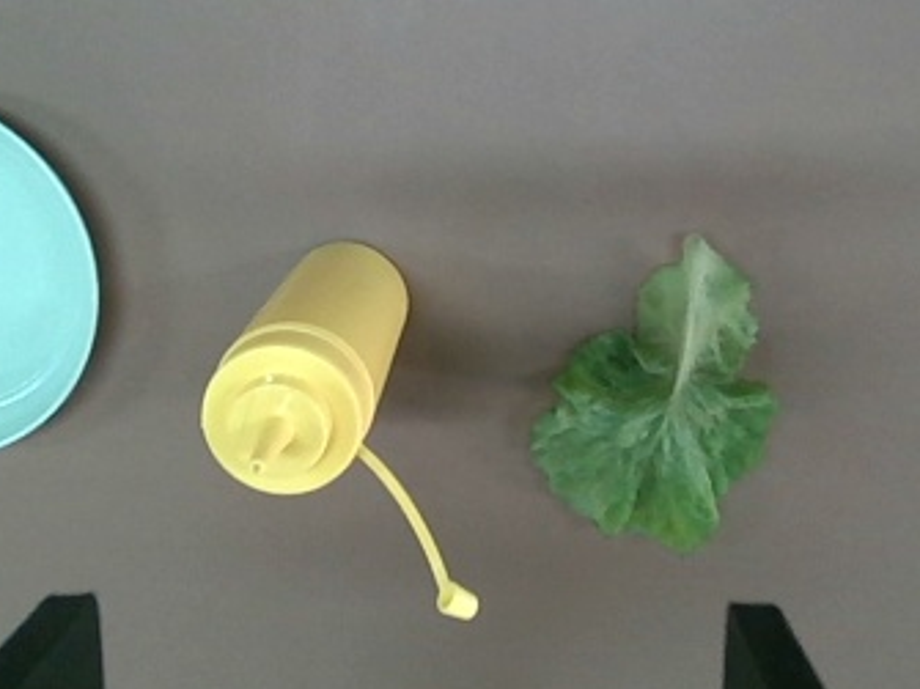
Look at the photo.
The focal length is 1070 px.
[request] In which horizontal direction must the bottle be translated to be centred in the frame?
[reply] Right.
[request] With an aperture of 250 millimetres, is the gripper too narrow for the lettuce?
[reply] No.
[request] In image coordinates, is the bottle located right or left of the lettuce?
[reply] Left.
